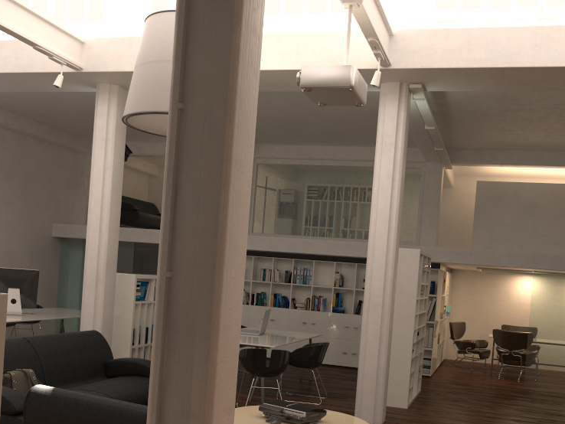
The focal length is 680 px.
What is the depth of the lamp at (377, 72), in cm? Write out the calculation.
Endpoints: (380, 59), (372, 85)
True size ≈ 36.0 cm
Size in pixels = √((380 - 372)² + (85 - 59)²) = 27 px
Distance from the camera = focal length × true size / size in pixels = 680 × 36.0 / 27 = 906.7 cm
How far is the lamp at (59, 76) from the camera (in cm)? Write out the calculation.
Endpoints: (63, 65), (53, 86)
True size ≈ 34.3 cm
Size in pixels = √((63 - 53)² + (86 - 65)²) = 23 px
Distance from the camera = focal length × true size / size in pixels = 680 × 34.3 / 23 = 1014.1 cm
